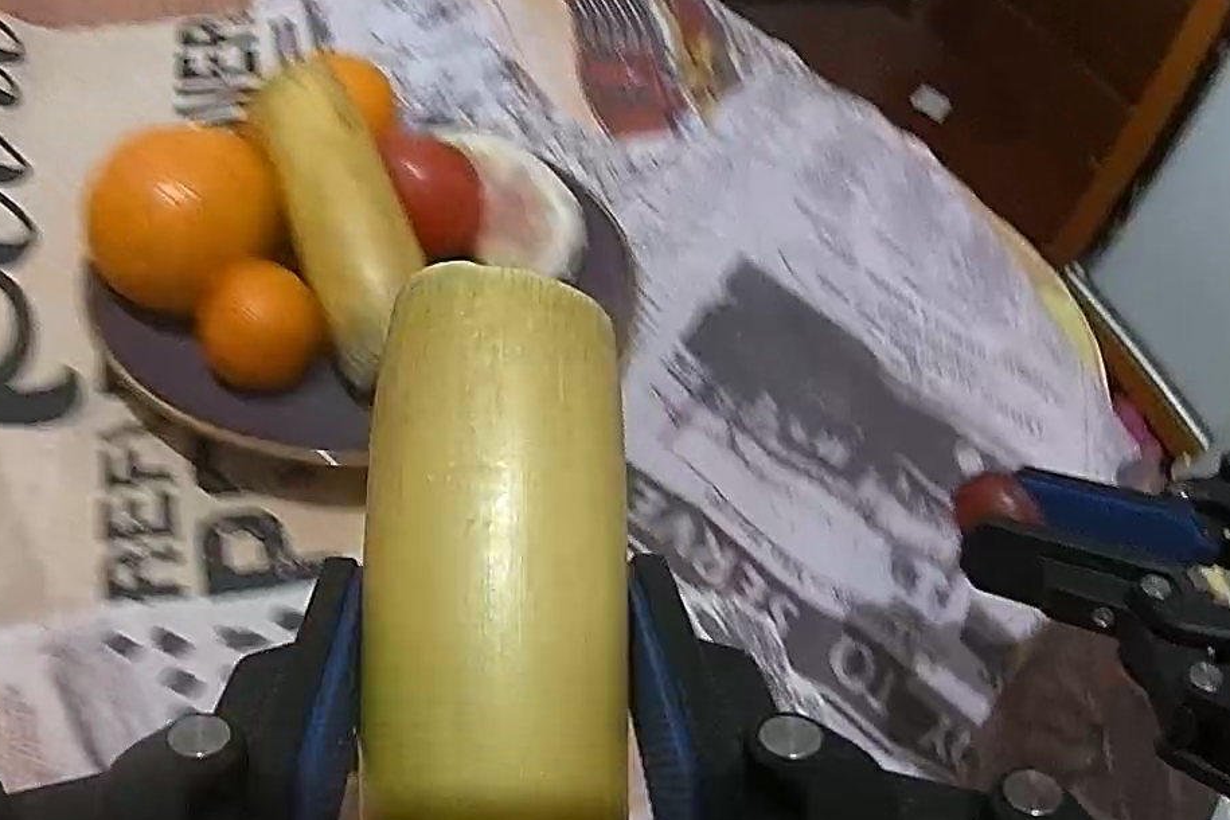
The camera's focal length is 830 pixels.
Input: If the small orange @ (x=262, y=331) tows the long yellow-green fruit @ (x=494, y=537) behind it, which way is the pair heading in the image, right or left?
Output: left
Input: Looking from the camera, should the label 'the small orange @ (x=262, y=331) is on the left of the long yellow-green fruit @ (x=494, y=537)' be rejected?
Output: no
